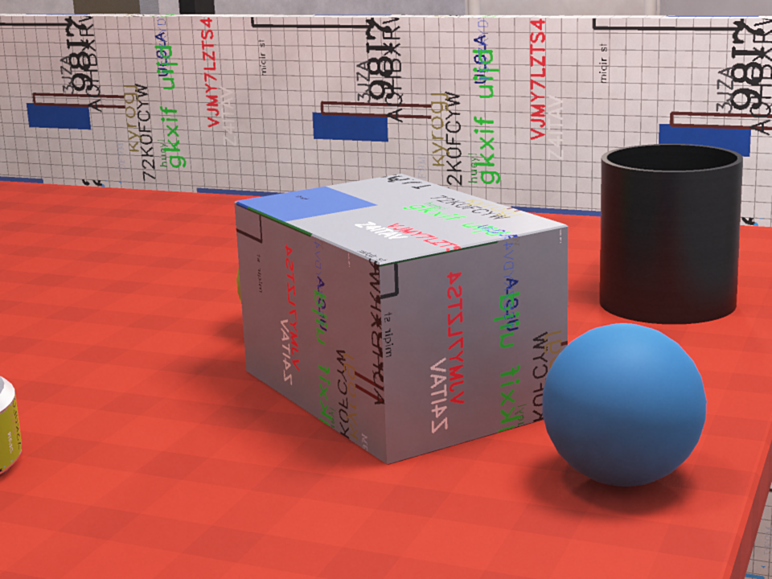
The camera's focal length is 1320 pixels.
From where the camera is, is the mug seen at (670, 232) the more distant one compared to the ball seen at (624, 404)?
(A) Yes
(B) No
(A) Yes
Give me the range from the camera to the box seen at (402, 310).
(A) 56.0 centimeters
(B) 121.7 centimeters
(A) 56.0 centimeters
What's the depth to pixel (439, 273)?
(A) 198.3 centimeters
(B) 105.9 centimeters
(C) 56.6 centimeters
(C) 56.6 centimeters
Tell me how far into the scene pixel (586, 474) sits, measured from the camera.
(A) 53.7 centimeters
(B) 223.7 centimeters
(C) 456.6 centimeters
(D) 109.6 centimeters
(A) 53.7 centimeters
